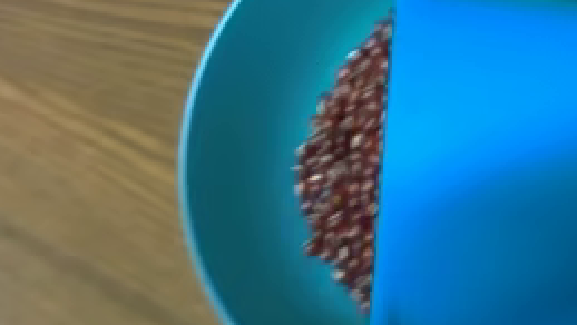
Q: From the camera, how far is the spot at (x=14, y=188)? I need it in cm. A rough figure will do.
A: 41
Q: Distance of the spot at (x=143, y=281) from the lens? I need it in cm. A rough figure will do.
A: 37
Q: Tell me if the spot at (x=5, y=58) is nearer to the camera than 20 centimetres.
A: no
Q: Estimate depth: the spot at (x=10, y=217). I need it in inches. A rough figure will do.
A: 16
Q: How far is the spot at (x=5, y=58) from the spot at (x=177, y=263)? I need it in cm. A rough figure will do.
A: 16
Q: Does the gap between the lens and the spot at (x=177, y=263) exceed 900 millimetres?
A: no
